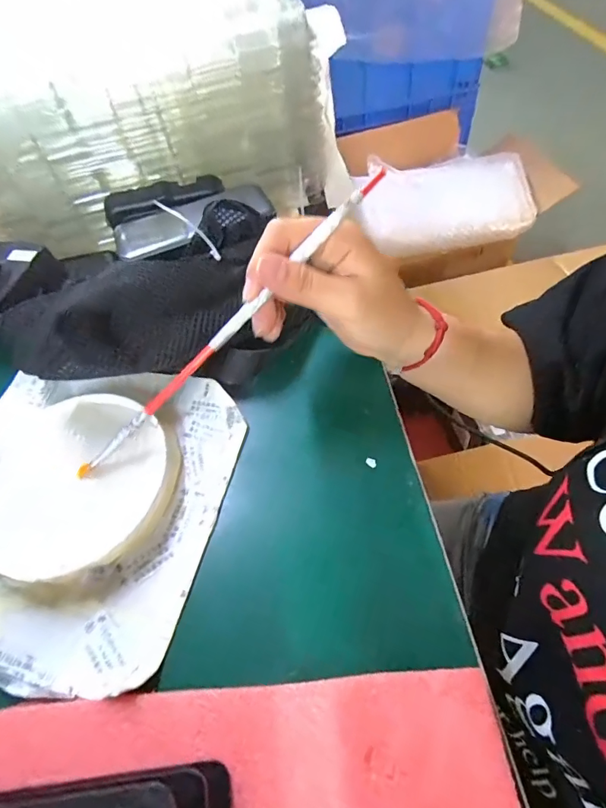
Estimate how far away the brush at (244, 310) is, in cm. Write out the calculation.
Edges: (78, 478), (385, 170)
True span parallel to the image plane ≈ 25.0 cm
Apparent span = √((385 - 78)² + (478 - 170)²) = 435 px
Focal length ≈ 430 px
Distance from the camera = focal length × true span / apparent span = 430 × 25.0 / 435 = 24.7 cm
